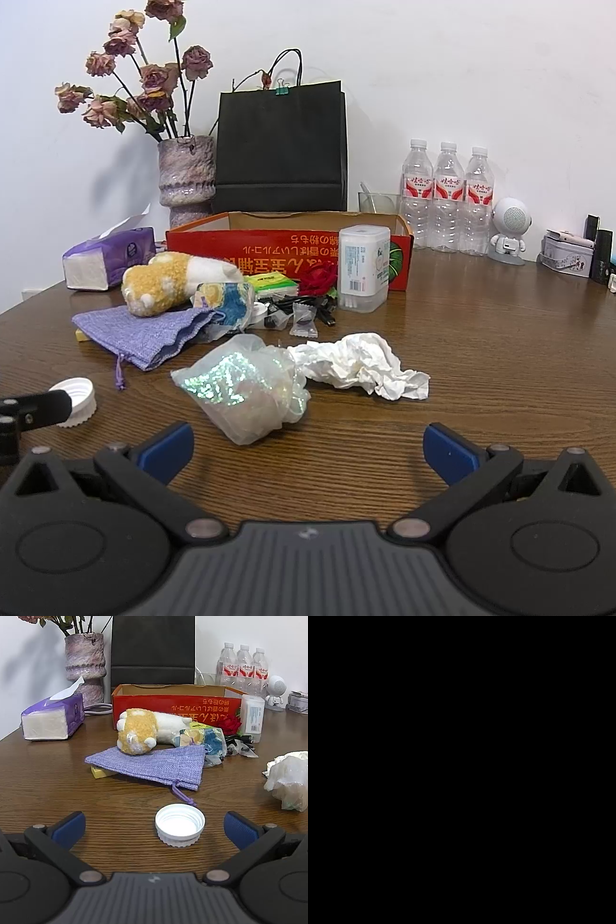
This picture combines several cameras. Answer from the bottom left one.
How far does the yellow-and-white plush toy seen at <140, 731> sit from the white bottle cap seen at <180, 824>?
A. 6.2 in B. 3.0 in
A
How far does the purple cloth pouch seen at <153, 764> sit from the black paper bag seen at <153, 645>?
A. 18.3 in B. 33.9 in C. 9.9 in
A
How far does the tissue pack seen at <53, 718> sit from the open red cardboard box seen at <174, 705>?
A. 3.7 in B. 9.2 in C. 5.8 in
B
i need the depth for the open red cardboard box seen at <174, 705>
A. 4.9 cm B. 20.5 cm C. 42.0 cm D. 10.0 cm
C
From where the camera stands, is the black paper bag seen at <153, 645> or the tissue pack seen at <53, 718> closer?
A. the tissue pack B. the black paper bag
A
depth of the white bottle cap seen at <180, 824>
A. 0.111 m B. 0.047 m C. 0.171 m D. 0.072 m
C
